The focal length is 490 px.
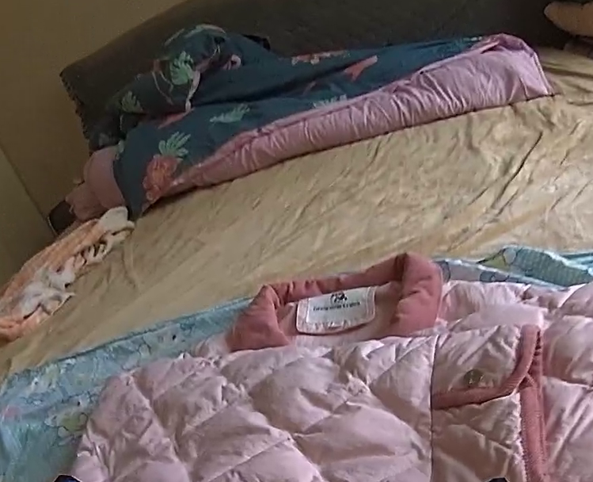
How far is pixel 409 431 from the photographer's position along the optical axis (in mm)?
305

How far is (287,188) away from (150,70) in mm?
808

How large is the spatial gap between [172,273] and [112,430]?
47.7cm

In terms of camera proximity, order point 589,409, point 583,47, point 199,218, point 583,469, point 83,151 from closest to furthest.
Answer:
point 583,469 → point 589,409 → point 199,218 → point 583,47 → point 83,151

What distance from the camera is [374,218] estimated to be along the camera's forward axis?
2.514 ft

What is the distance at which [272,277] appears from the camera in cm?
70.9

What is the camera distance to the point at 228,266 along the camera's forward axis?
32.14 inches

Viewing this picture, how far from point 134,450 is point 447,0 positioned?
1.842 metres

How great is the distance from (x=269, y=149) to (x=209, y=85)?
0.436 m

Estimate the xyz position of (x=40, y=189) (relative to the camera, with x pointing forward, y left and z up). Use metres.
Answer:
(2.642, 1.518, 0.378)

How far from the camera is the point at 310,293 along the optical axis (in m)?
0.579

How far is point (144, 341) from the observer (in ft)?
2.198

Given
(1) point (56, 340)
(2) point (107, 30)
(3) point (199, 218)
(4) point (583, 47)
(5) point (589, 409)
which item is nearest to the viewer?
(5) point (589, 409)

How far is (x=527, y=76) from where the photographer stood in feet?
3.436

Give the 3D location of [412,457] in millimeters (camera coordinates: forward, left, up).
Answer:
(288, -78, -138)

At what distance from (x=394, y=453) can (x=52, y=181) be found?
9.178ft

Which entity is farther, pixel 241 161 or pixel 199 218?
pixel 241 161

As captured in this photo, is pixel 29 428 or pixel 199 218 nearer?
pixel 29 428

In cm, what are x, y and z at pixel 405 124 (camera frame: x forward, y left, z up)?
(113.5, -26.0, 28.7)

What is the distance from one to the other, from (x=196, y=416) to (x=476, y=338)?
234 millimetres

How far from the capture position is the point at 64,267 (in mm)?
1139

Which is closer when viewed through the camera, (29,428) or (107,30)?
(29,428)

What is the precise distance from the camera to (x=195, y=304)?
2.388 ft
